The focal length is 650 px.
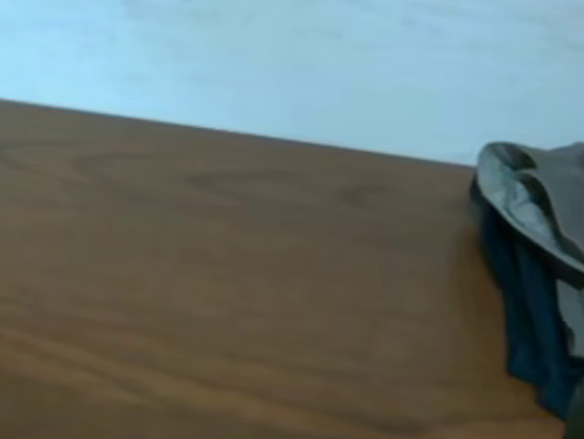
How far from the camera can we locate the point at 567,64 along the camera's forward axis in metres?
0.57

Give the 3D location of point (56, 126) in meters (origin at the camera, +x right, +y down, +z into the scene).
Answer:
(-0.233, -0.092, 0.620)

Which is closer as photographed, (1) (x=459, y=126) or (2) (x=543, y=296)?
(2) (x=543, y=296)

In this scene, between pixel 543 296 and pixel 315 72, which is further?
pixel 315 72

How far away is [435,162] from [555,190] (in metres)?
0.21

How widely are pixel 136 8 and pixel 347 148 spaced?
24.2cm

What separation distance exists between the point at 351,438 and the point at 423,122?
34.9 centimetres

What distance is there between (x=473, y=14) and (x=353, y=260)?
0.24 m

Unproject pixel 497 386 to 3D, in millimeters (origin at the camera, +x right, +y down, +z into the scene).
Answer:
(120, 97, 393)

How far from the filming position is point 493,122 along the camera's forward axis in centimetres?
60.6

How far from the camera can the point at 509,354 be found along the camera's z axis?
0.41 metres

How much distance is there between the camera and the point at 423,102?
60.4 cm

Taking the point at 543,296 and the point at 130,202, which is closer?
the point at 543,296

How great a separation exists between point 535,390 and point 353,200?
0.724ft

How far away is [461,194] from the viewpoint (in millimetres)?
584

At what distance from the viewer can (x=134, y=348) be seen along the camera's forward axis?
38.3 centimetres

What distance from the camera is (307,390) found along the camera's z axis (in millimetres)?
372

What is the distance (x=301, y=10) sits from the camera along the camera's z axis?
1.882 ft

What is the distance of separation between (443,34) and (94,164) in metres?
0.33

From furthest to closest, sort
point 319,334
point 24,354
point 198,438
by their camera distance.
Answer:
point 319,334, point 24,354, point 198,438

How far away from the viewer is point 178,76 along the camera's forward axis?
0.62 metres

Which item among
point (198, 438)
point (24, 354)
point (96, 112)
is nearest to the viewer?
point (198, 438)

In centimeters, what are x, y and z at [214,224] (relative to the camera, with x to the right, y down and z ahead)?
(-6.1, 0.4, 50.3)
